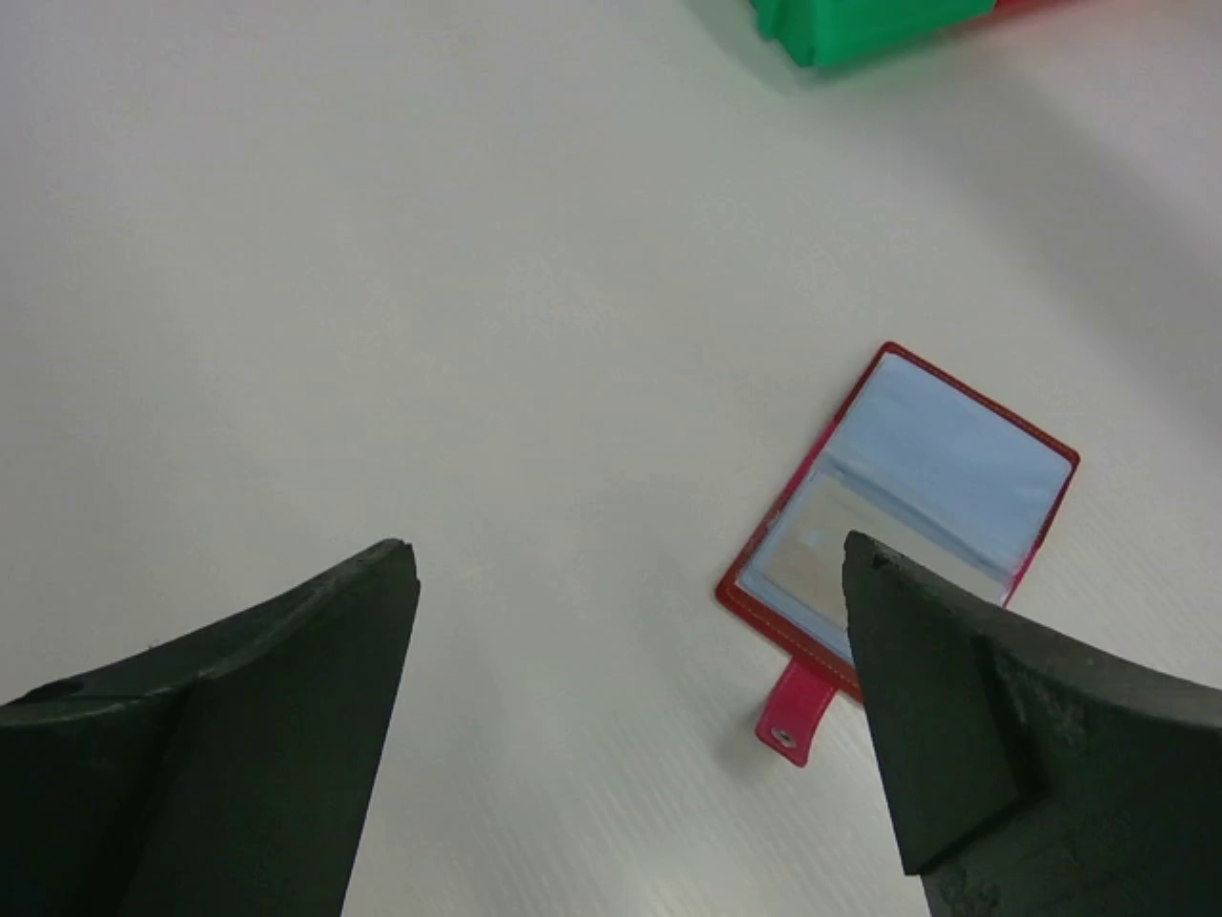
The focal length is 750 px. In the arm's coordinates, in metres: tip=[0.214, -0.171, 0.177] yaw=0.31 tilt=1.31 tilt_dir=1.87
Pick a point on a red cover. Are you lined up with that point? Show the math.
Red cover: at (791, 639)
Spot straight below the gripper: (615, 683)
Gap right in the image ≈ 0.071 m
Gap up in the image ≈ 0.017 m
Image right, in the arm's axes = (cos(yaw), sin(yaw)) = (cos(0.31), sin(0.31)) = (0.952, 0.305)
Image up, in the arm's axes = (-sin(yaw), cos(yaw)) = (-0.305, 0.952)
Move = gap right * image right + gap up * image up = 0.071 * (0.952, 0.305) + 0.017 * (-0.305, 0.952) = (0.062, 0.038) m
Target = tip + move = (0.214, -0.171) + (0.062, 0.038) = (0.276, -0.133) m
Length of the move = sqrt(0.062^2 + 0.038^2) = 0.073 m
Lined up (within 0.02 m)? 0.073 >= 0.02, so no
